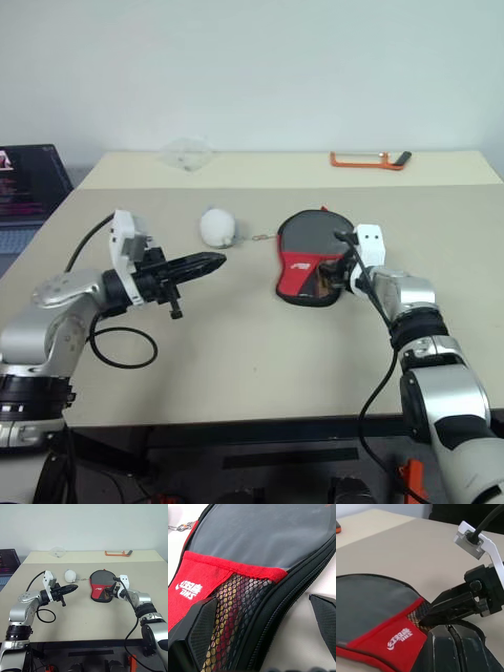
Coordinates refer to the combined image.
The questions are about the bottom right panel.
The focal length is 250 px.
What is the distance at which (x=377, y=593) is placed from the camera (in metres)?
0.392

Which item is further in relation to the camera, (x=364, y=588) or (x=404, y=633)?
(x=364, y=588)

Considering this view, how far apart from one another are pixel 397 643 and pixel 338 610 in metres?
0.110

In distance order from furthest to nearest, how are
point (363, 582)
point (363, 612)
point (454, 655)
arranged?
point (363, 582) → point (363, 612) → point (454, 655)

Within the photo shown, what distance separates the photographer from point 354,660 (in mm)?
276

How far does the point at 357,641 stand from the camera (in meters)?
0.293

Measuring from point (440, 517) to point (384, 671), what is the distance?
818 millimetres

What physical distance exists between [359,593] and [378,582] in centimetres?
4.4

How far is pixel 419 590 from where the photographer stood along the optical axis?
424mm

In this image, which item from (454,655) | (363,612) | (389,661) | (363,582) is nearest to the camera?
(454,655)

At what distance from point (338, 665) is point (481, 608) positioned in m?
0.176

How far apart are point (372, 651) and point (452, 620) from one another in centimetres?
11.1

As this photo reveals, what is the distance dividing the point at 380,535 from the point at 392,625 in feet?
1.415

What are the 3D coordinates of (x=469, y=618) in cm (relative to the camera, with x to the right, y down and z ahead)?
(7.0, 4.4, 35.1)

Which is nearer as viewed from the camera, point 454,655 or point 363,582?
point 454,655

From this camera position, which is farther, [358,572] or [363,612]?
[358,572]

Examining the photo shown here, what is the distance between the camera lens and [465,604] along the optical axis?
0.301 metres

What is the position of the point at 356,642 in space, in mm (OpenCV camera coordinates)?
(-75, 65, 292)

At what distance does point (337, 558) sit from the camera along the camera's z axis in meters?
0.541

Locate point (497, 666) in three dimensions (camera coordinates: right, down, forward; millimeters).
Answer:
(22, 22, 68)

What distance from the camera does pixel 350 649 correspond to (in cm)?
28.1

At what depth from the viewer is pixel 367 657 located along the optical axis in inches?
10.67

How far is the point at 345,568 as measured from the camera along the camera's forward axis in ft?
1.621
